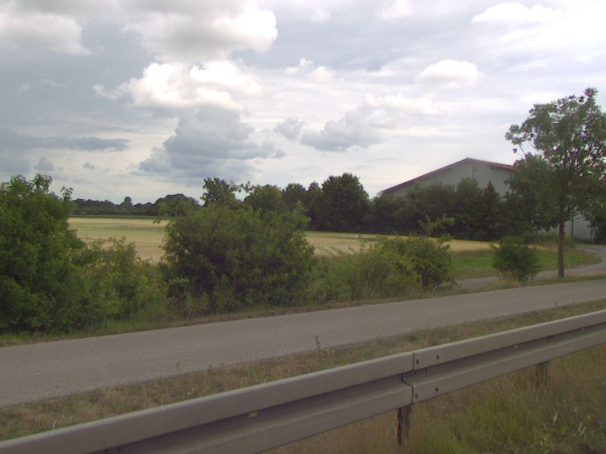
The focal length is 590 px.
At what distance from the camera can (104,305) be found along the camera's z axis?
366 inches

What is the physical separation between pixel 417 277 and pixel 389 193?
58878mm

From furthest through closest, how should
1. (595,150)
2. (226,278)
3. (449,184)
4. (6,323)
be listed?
(449,184), (595,150), (226,278), (6,323)

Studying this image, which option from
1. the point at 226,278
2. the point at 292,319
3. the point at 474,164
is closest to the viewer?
the point at 292,319

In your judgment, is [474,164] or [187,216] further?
[474,164]

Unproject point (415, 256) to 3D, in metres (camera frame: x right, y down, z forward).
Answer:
(2.97, 0.76, 16.02)

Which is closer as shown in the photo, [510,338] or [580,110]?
[510,338]

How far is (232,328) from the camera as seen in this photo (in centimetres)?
881

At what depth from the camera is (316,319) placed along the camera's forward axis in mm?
9890

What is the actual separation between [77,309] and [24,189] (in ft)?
7.50

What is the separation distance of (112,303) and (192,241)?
2308mm

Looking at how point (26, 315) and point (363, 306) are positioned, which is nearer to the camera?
point (26, 315)

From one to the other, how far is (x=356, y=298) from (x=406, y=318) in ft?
12.5

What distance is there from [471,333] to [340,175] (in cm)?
6787

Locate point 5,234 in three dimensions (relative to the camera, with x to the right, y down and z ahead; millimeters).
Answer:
(-4379, 112, 8285)

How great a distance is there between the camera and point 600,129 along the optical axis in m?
20.9

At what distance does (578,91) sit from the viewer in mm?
23108

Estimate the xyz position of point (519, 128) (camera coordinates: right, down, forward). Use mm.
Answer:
(8075, -3561, 22886)

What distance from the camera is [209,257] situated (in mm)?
11482

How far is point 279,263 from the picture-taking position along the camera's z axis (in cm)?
1268

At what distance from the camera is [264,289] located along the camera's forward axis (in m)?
12.0

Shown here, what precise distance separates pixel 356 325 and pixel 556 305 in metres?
5.47

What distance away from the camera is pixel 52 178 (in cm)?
953
